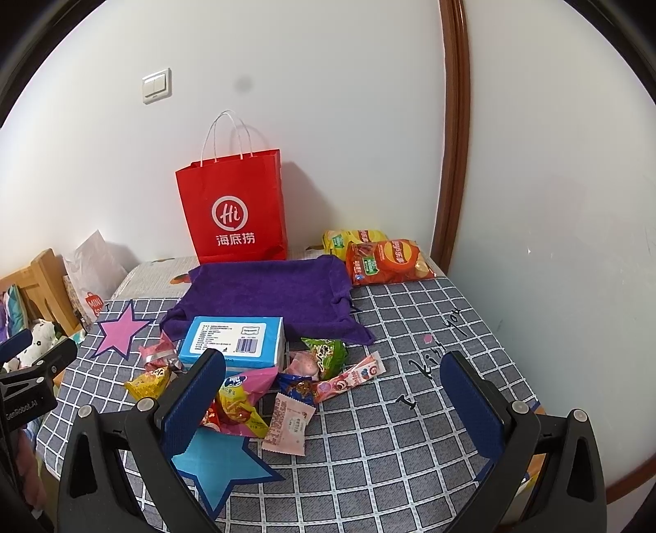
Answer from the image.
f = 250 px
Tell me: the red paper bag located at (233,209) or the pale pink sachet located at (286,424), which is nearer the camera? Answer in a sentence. It looks like the pale pink sachet is nearer.
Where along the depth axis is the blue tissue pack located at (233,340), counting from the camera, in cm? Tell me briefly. Around 34.2 cm.
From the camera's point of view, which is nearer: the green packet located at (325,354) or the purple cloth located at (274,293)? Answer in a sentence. The green packet is closer to the camera.
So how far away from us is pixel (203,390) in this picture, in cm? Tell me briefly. Approximately 8.5 cm.
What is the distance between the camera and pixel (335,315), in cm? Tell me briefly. About 46.5 cm.
